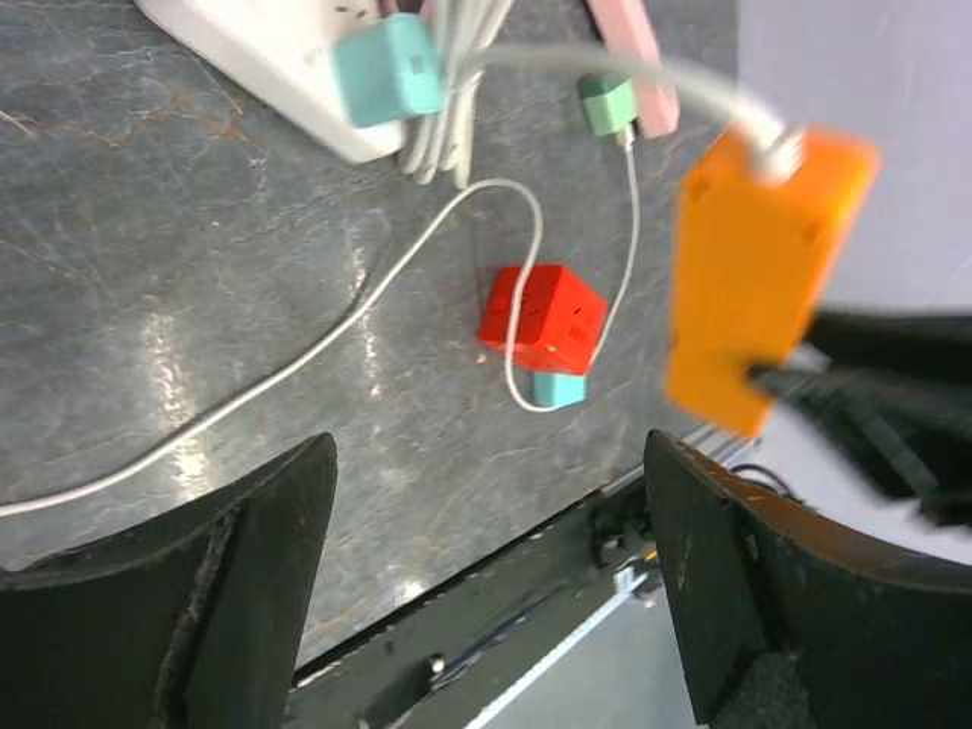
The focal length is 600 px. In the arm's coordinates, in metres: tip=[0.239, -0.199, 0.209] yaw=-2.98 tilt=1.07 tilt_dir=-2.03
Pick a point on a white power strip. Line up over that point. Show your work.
White power strip: pixel (271, 46)
Going straight down, the gripper lands at: (194, 383)
Gap right in the picture ≈ 0.021 m
Gap up in the picture ≈ 0.150 m
Picture right, in the arm's axes = (cos(yaw), sin(yaw)) = (cos(-2.98), sin(-2.98)) = (-0.987, -0.161)
Picture up, in the arm's axes = (-sin(yaw), cos(yaw)) = (0.161, -0.987)
Move = gap right * picture right + gap up * picture up = 0.021 * (-0.987, -0.161) + 0.150 * (0.161, -0.987) = (0.003, -0.151) m
New position = tip + move = (0.239, -0.199) + (0.003, -0.151) = (0.242, -0.350) m
Distance to move = sqrt(0.003^2 + (-0.151)^2) = 0.151 m
Lined up before moving (within 0.02 m)? 0.151 >= 0.02, so no
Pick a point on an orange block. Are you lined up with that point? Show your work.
Orange block: pixel (757, 246)
Going straight down, the gripper lands at: (194, 383)
Gap right in the picture ≈ 0.091 m
Gap up in the picture ≈ 0.052 m
Picture right, in the arm's axes = (cos(yaw), sin(yaw)) = (cos(-2.98), sin(-2.98)) = (-0.987, -0.161)
Picture up, in the arm's axes = (-sin(yaw), cos(yaw)) = (0.161, -0.987)
Move = gap right * picture right + gap up * picture up = 0.091 * (-0.987, -0.161) + 0.052 * (0.161, -0.987) = (-0.081, -0.066) m
New position = tip + move = (0.239, -0.199) + (-0.081, -0.066) = (0.158, -0.265) m
Distance to move = sqrt((-0.081)^2 + (-0.066)^2) = 0.104 m
Lined up (within 0.02 m)? 0.104 >= 0.02, so no
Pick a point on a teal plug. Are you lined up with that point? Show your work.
Teal plug: pixel (386, 67)
Going straight down, the gripper lands at: (194, 383)
Gap right in the picture ≈ 0.069 m
Gap up in the picture ≈ 0.148 m
Picture right, in the arm's axes = (cos(yaw), sin(yaw)) = (cos(-2.98), sin(-2.98)) = (-0.987, -0.161)
Picture up, in the arm's axes = (-sin(yaw), cos(yaw)) = (0.161, -0.987)
Move = gap right * picture right + gap up * picture up = 0.069 * (-0.987, -0.161) + 0.148 * (0.161, -0.987) = (-0.044, -0.157) m
New position = tip + move = (0.239, -0.199) + (-0.044, -0.157) = (0.195, -0.356) m
Distance to move = sqrt((-0.044)^2 + (-0.157)^2) = 0.163 m
Lined up (within 0.02 m)? 0.163 >= 0.02, so no
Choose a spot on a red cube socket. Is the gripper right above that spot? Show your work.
Red cube socket: pixel (562, 315)
Going straight down, the gripper lands at: (194, 383)
Gap right in the picture ≈ 0.214 m
Gap up in the picture ≈ 0.031 m
Picture right, in the arm's axes = (cos(yaw), sin(yaw)) = (cos(-2.98), sin(-2.98)) = (-0.987, -0.161)
Picture up, in the arm's axes = (-sin(yaw), cos(yaw)) = (0.161, -0.987)
Move = gap right * picture right + gap up * picture up = 0.214 * (-0.987, -0.161) + 0.031 * (0.161, -0.987) = (-0.206, -0.065) m
New position = tip + move = (0.239, -0.199) + (-0.206, -0.065) = (0.033, -0.264) m
Distance to move = sqrt((-0.206)^2 + (-0.065)^2) = 0.216 m
Lined up (within 0.02 m)? 0.216 >= 0.02, so no
